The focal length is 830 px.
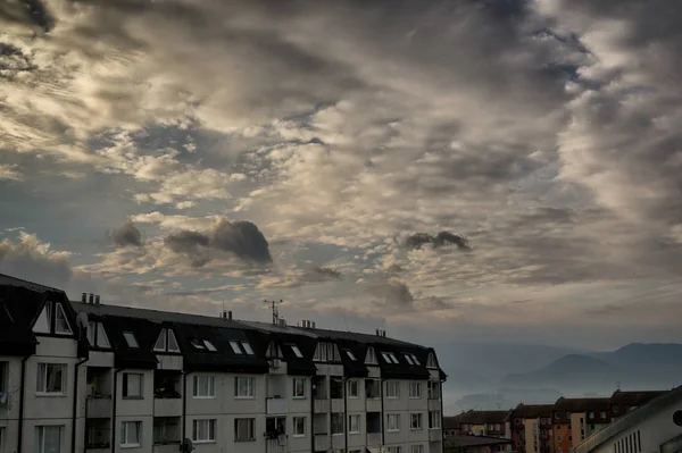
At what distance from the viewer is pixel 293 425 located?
78.1 metres

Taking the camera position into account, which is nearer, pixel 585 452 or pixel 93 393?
pixel 585 452

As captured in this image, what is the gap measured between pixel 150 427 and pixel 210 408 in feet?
24.3

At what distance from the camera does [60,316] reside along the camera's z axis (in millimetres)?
56500

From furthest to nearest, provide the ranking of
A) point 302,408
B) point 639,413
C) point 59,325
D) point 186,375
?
point 302,408 → point 186,375 → point 59,325 → point 639,413

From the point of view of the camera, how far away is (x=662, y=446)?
111 ft

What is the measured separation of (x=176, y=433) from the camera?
66188mm

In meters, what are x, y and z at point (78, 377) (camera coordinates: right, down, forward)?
(-18.03, 10.40, 57.28)

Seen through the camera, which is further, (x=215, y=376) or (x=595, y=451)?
(x=215, y=376)

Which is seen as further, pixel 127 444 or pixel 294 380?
pixel 294 380

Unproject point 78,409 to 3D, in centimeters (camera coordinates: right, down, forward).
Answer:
(-1793, 1252, 5697)

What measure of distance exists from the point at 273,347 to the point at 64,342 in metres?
24.5

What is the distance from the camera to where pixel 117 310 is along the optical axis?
2753 inches

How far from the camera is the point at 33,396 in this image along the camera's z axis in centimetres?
5350

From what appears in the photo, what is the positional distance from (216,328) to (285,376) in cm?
899

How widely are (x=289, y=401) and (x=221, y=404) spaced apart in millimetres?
8999

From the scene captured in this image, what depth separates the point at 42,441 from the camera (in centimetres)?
5400

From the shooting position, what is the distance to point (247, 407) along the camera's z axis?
241ft

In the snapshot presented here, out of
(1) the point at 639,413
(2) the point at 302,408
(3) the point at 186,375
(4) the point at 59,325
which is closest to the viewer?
(1) the point at 639,413

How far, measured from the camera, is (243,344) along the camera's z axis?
74812mm

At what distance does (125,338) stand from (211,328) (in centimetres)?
1124

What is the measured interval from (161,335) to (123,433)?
830 cm

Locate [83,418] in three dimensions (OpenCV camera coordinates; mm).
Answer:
(-17790, 13274, 57531)
